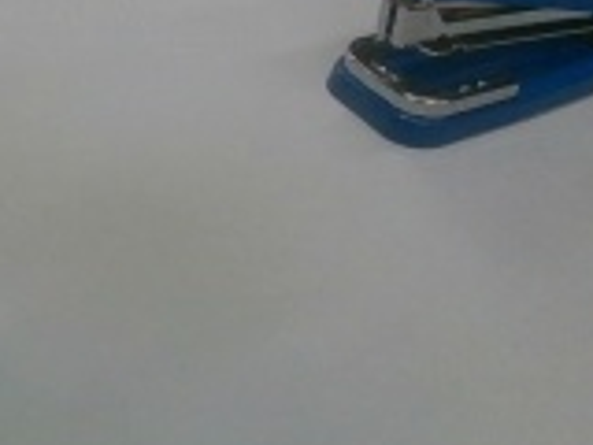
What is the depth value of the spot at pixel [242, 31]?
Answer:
Roughly 0.344 m
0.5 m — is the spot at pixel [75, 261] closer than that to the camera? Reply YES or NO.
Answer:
YES
